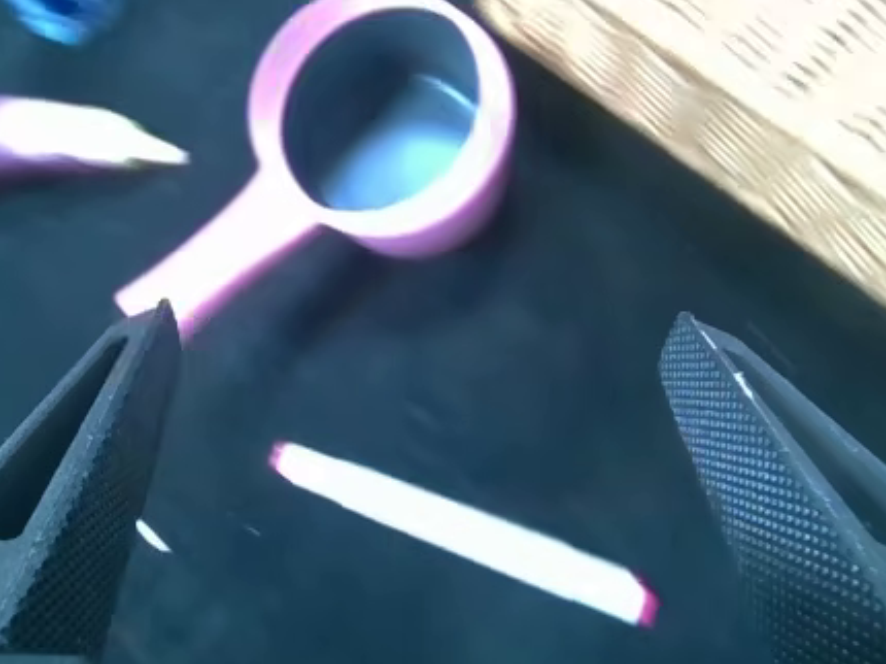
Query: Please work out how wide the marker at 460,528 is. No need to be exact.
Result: 2 centimetres
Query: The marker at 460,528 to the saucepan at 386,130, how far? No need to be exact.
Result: 17 centimetres
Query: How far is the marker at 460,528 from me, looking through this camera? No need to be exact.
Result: 27 centimetres
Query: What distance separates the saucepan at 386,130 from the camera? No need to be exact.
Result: 29 centimetres
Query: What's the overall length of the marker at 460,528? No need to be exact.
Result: 17 centimetres
